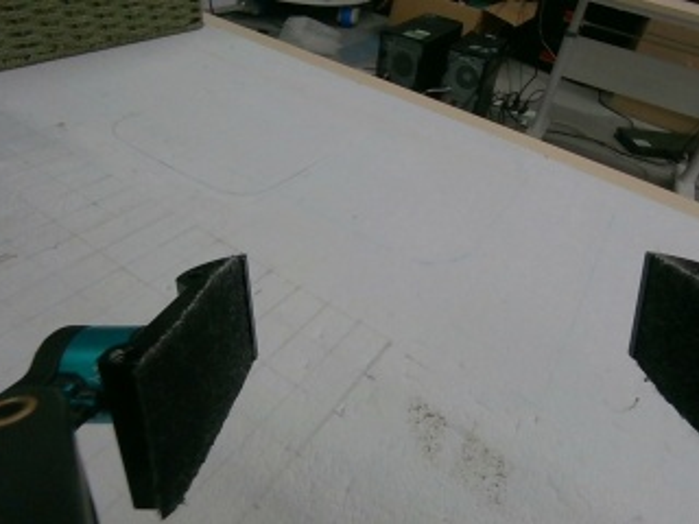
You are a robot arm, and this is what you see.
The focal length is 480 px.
The range from the camera to the spot at (5,160) is 32 centimetres.
The range from the camera to the spot at (79,402) is 7 centimetres.
The range from the camera to the spot at (649,201) is 36 centimetres.
The range from the camera to the spot at (282,295) is 25 centimetres.
The range from the camera to the spot at (282,289) is 26 centimetres.
The range from the camera to the spot at (538,60) is 257 centimetres.
Relative to the camera, the spot at (243,396) sits at a depth of 21 centimetres.
